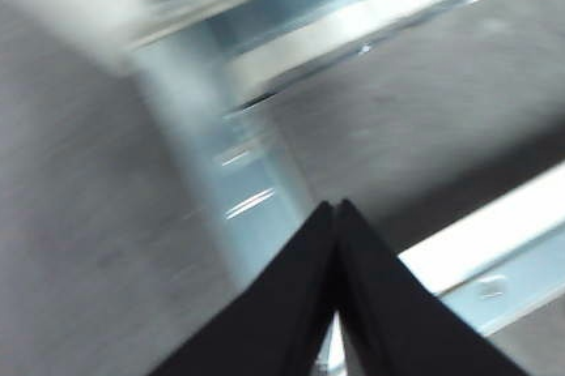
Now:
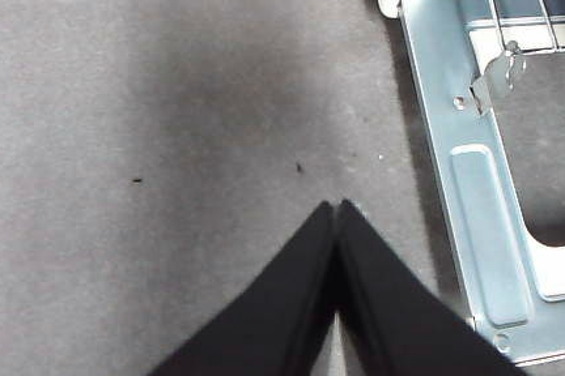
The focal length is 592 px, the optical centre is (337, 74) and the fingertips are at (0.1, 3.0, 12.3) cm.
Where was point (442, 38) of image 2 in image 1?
[191, 86]
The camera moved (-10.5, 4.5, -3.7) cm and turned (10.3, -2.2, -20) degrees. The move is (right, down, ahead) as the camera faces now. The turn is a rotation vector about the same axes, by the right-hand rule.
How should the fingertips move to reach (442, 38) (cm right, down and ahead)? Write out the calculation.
Match in image 1: (191, 86)
Lens distortion: small
With the camera's turn undone = (191, 86) rotated by (-10.3, 2.2, 20) degrees = (199, 144)
Disparity in x = 199 - 442 = -243 px
Pixels from centre = 199 - 337 = -138 px
Depth = (focal length × move right - pixels from centre × move ahead) / disparity = (592 × (-10.5) - (-138) × (-3.7)) / (-243) = (-6216 - 510.6) / (-243) = -6726.6 / (-243) = 27.7 cm
Right of the camera = (x - centre x) × depth / focal length = (442 - 337) × 27.7 / 592 = 4.9 cm
Down from the camera = (y - centre y) × depth / focal length = (38 - 74) × 27.7 / 592 = -1.7 cm
Offset = (right, down, depth) - fingertips = (4.9, -1.7, 27.7) - (0.1, 3.0, 12.3) = (4.8, -4.7, 15.4) cm
Between the fingers? no
